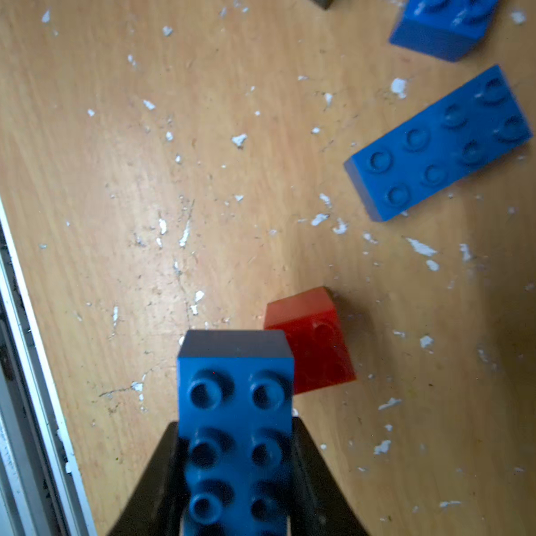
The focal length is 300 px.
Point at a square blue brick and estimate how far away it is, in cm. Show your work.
Location: (467, 129)
Edge pixels: (417, 114), (457, 179)
Apparent span = √((457 - 417)² + (179 - 114)²) = 76 px
True span ≈ 3.1 cm
Depth = focal length · true span / apparent span = 300 · 3.1 / 76 = 12.2 cm
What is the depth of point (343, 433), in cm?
17.1
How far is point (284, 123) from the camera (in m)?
0.154
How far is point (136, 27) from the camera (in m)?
0.161
